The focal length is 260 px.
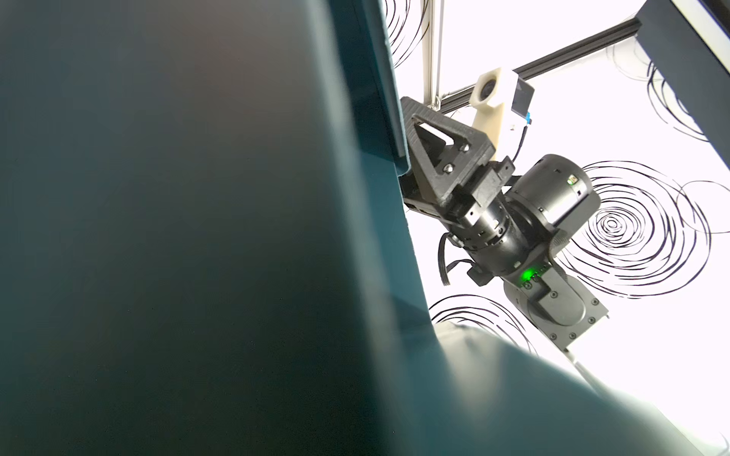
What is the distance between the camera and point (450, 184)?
0.201 metres

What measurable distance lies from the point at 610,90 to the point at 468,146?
81.0 centimetres

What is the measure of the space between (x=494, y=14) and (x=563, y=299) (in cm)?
62.1

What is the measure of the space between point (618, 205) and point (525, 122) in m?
0.611

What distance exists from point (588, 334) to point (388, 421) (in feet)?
0.928

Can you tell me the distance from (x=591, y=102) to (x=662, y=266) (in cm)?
42.0

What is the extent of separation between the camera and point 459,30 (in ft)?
1.918

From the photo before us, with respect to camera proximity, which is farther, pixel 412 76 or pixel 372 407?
pixel 412 76

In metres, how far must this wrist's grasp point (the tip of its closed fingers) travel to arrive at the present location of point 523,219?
0.236

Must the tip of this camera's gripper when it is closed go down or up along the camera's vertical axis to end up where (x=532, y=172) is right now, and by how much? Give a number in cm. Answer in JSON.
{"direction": "up", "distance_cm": 10.6}

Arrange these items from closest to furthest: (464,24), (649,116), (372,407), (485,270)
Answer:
(372,407)
(485,270)
(464,24)
(649,116)

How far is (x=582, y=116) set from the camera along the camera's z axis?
27.04 inches

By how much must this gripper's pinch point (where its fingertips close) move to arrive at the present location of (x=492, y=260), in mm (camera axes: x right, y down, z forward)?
(133, -22, 165)

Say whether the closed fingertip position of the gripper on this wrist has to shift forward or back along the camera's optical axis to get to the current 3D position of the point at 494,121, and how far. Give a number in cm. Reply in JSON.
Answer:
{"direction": "forward", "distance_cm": 13.8}

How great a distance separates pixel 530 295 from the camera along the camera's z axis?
0.823 ft

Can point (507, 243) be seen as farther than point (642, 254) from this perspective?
No

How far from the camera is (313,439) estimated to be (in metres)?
0.060

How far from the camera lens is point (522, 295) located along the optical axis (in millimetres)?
261

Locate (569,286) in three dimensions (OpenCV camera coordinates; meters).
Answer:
(0.196, 0.049, 0.241)

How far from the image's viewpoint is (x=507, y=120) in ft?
0.752

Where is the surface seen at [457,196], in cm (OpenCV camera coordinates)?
(8.0, -2.7, 21.3)

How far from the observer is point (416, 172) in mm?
210

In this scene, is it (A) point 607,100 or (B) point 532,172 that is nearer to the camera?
(B) point 532,172

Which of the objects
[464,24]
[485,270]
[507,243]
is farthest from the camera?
[464,24]

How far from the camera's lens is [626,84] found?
678 millimetres

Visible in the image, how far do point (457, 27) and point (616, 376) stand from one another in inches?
25.73

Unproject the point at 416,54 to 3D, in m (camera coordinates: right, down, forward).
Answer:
(0.131, -0.402, 0.620)
